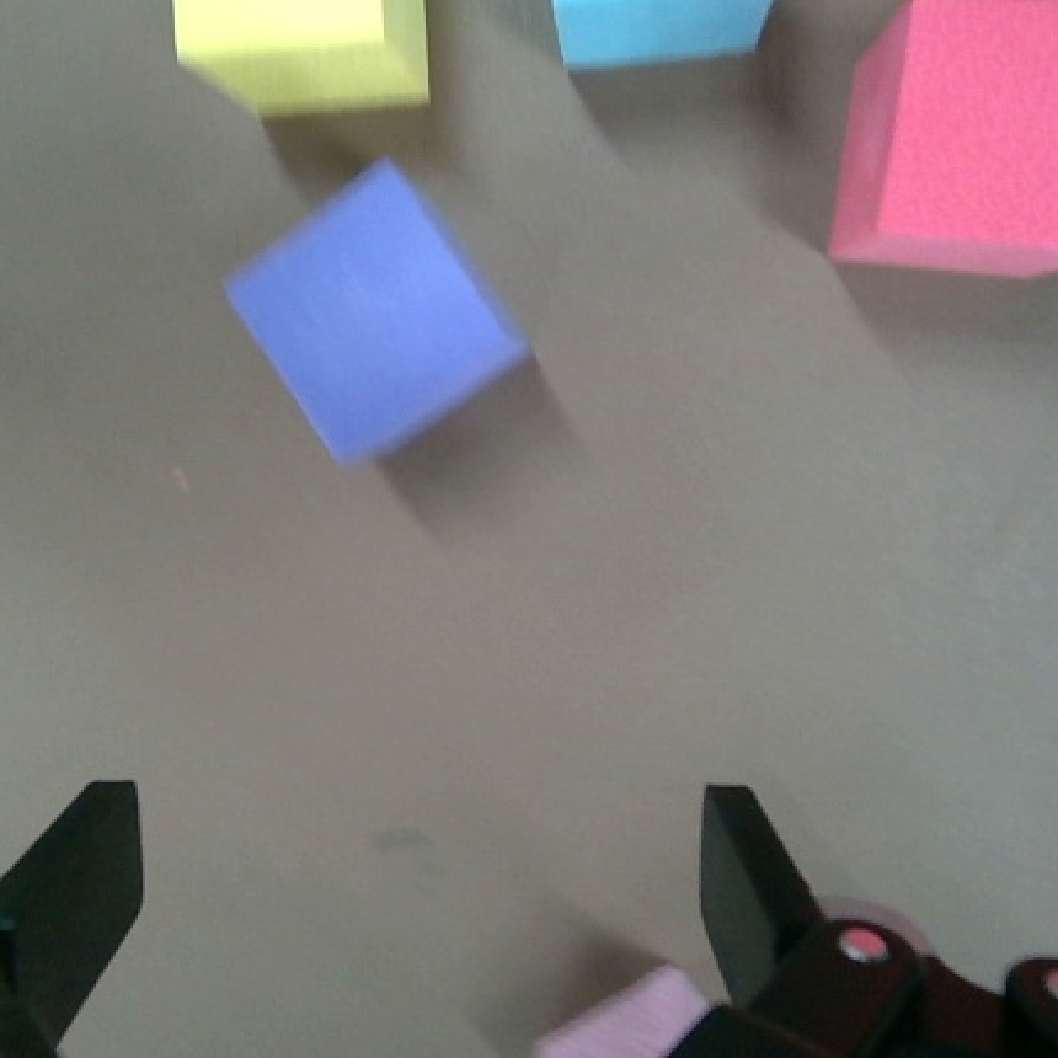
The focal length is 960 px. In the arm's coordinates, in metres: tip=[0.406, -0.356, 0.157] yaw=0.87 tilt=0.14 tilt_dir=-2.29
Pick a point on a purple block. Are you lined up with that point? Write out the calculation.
Purple block: pixel (375, 308)
Spot straight below the gripper: (520, 616)
Offset right in the picture: about -0.032 m
Offset up in the picture: about 0.100 m
Picture right, in the arm's axes = (cos(yaw), sin(yaw)) = (cos(0.87), sin(0.87)) = (0.645, 0.764)
Picture up, in the arm's axes = (-sin(yaw), cos(yaw)) = (-0.764, 0.645)
Move = offset right * picture right + offset up * picture up = -0.032 * (0.645, 0.764) + 0.100 * (-0.764, 0.645) = (-0.097, 0.040) m
Goal = tip + move = (0.406, -0.356) + (-0.097, 0.040) = (0.309, -0.316) m
Distance to move = sqrt((-0.097)^2 + 0.040^2) = 0.105 m
Lined up (within 0.02 m)? 0.105 >= 0.02, so no
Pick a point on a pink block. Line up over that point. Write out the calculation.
Pink block: pixel (631, 1012)
Spot straight below the gripper: (520, 616)
Offset right in the picture: about 0.038 m
Offset up in the picture: about -0.142 m
Picture right, in the arm's axes = (cos(yaw), sin(yaw)) = (cos(0.87), sin(0.87)) = (0.645, 0.764)
Picture up, in the arm's axes = (-sin(yaw), cos(yaw)) = (-0.764, 0.645)
Move = offset right * picture right + offset up * picture up = 0.038 * (0.645, 0.764) + (-0.142) * (-0.764, 0.645) = (0.133, -0.063) m
Goal = tip + move = (0.406, -0.356) + (0.133, -0.063) = (0.539, -0.419) m
Distance to move = sqrt(0.133^2 + (-0.063)^2) = 0.147 m
Already lined up (within 0.02 m)? 0.147 >= 0.02, so no
